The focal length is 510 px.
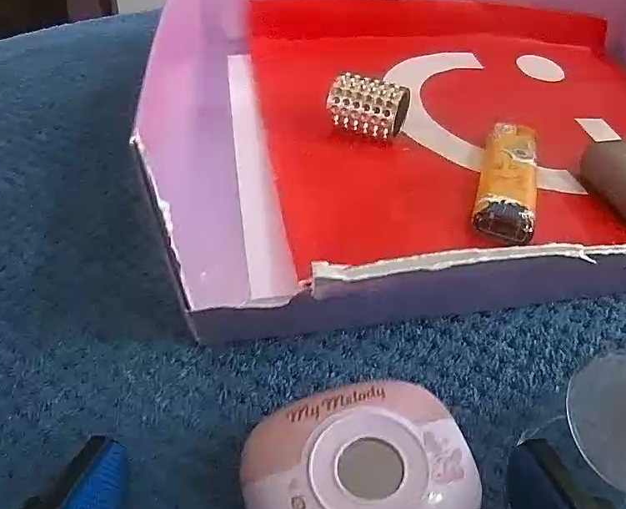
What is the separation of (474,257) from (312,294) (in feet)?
0.126

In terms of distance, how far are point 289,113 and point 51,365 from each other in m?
0.153

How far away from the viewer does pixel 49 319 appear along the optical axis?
0.484 ft

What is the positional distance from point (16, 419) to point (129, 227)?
0.080 m

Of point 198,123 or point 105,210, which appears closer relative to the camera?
point 105,210

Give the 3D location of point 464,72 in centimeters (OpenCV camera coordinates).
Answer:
(8.7, -10.7, 27.7)

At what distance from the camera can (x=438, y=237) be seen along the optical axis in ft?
0.574

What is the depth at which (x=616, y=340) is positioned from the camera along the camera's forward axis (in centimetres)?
14.8

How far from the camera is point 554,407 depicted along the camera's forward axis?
13.1 cm

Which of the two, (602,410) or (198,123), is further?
(198,123)

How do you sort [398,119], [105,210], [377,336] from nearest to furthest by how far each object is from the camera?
1. [377,336]
2. [105,210]
3. [398,119]

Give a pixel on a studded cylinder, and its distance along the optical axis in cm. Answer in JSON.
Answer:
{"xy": [367, 106], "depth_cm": 20.7}

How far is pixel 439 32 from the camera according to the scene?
0.300 meters

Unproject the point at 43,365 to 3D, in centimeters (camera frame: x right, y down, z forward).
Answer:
(-8.0, 3.2, 13.6)

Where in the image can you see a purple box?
(187, 237)

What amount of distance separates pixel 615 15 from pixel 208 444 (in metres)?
0.379

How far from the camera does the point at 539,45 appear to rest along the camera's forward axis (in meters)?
0.310

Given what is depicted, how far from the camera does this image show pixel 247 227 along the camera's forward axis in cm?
17.8

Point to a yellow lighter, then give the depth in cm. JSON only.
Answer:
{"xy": [504, 180], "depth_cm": 18.1}

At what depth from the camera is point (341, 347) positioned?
0.144 metres
